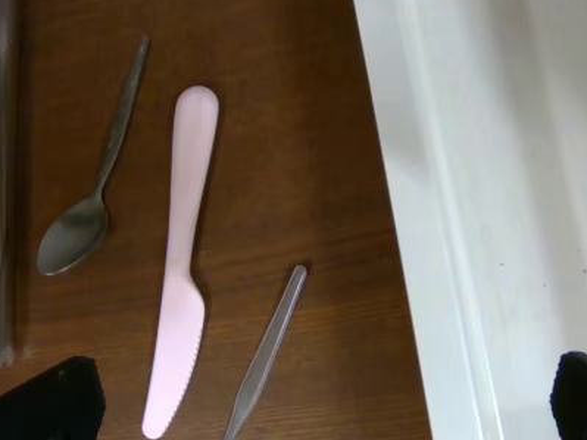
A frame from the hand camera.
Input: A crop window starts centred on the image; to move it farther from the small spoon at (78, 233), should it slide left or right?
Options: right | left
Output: right
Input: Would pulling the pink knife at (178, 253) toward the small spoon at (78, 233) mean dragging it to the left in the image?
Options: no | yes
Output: yes
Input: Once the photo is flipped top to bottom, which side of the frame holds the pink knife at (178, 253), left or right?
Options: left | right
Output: left
